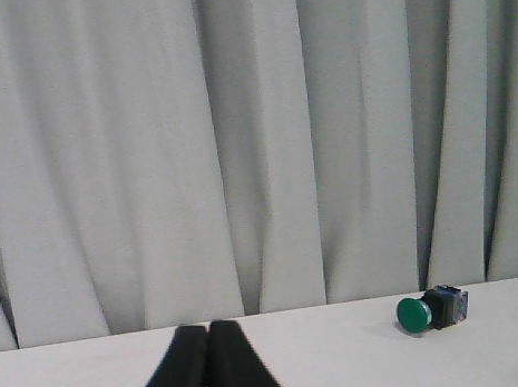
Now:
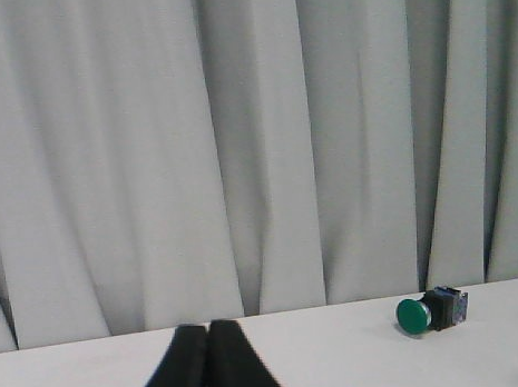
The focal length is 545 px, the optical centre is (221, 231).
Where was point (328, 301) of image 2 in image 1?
[328, 301]
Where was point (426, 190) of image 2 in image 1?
[426, 189]
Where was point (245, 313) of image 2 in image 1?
[246, 312]
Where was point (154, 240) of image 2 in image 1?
[154, 239]
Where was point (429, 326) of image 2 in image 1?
[429, 325]
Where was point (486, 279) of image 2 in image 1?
[486, 278]
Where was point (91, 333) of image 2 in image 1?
[92, 331]
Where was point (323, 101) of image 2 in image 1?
[323, 100]
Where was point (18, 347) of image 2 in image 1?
[18, 346]
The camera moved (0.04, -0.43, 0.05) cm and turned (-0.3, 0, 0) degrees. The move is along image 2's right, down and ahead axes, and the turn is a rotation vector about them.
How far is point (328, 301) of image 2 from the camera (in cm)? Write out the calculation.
Match in image 1: (328, 301)
Lens distortion: small
Corrected for the turn = (328, 301) rotated by (0.3, 0, 0) degrees = (328, 298)
Disparity in y = 298 − 301 = -3 px, too small to triangulate
Estimated depth ≈ 67.7 cm
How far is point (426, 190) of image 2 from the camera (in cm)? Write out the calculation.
Match in image 1: (426, 189)
Lens distortion: small
Corrected for the turn = (426, 189) rotated by (0.3, 0, 0) degrees = (426, 186)
Disparity in y = 186 − 190 = -4 px, too small to triangulate
Estimated depth ≈ 65.1 cm
